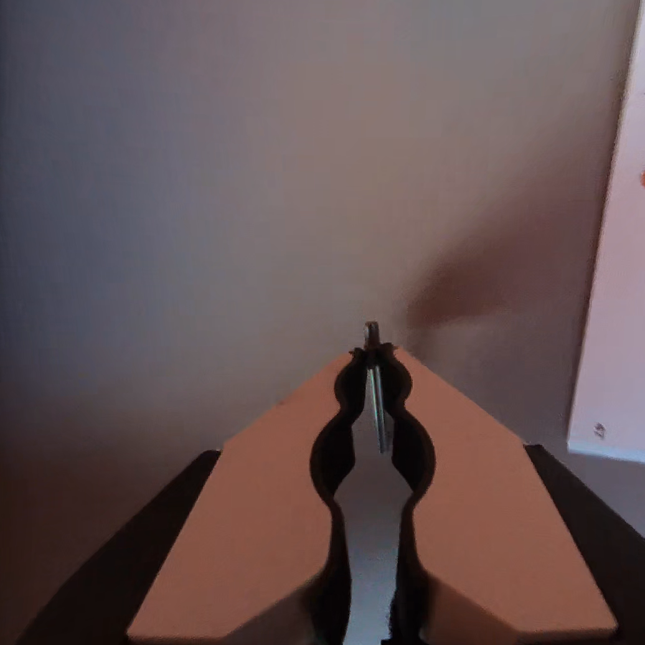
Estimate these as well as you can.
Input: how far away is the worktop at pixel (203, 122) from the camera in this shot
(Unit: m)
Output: About 0.201 metres.
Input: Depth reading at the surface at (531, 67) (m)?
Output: About 0.159 metres.
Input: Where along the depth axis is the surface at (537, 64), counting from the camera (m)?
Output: About 0.159 metres.
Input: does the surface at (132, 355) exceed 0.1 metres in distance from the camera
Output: Yes.
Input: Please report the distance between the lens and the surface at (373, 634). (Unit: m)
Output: About 0.154 metres.
